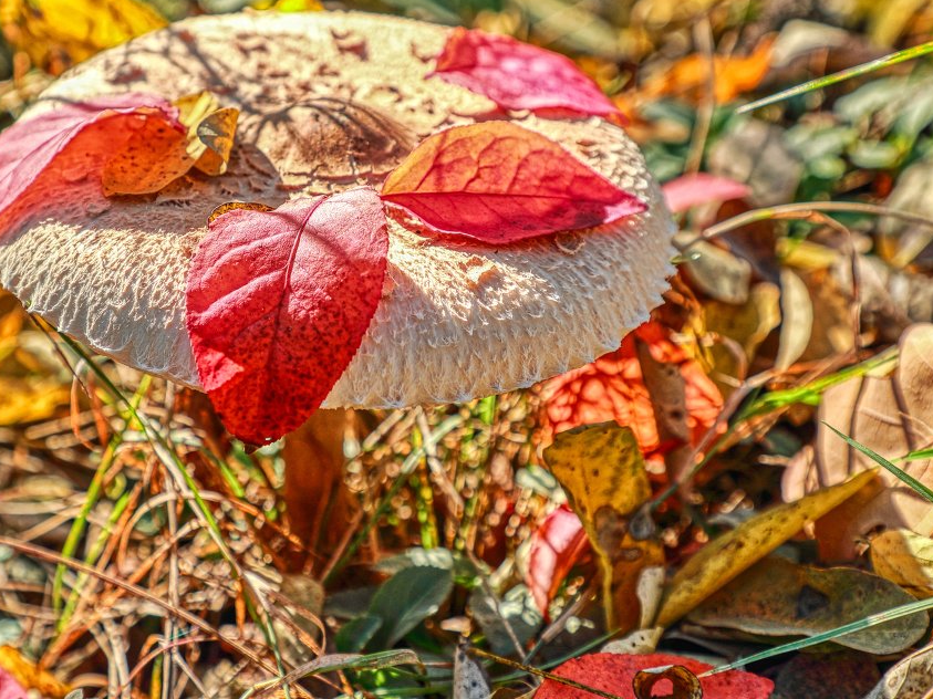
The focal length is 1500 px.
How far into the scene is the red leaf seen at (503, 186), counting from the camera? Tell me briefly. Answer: Maybe 29.8 cm.
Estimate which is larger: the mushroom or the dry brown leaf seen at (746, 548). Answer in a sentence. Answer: The mushroom is bigger.
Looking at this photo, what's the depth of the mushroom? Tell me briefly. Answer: Estimated at 31.9 cm.
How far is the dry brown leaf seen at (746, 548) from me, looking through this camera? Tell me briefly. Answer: 31.6 cm from the camera.
